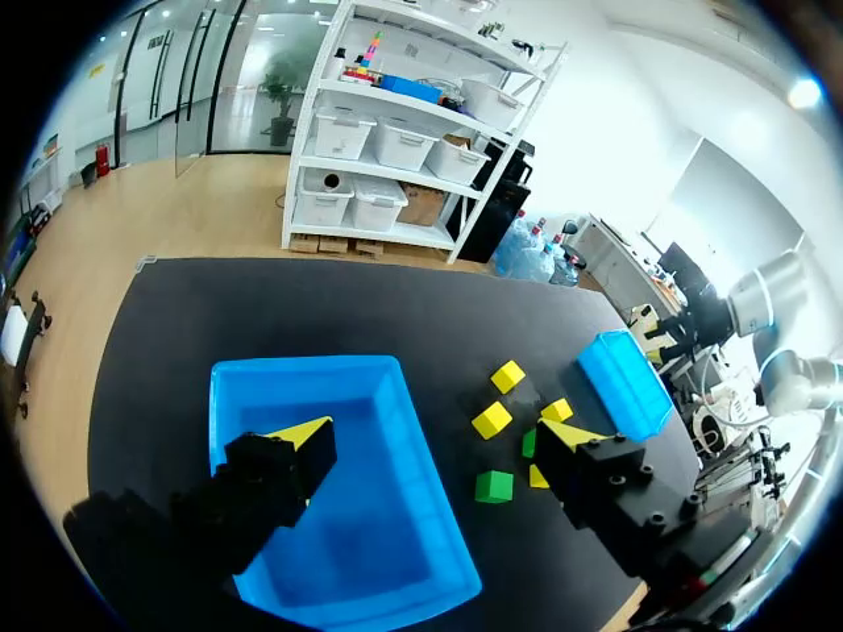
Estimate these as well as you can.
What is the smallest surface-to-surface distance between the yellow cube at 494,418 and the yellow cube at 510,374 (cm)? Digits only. 5
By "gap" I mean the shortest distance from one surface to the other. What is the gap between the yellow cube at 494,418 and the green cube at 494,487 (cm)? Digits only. 5
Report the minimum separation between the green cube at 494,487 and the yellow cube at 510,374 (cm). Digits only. 12
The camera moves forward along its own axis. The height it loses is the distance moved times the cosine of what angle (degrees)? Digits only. 48
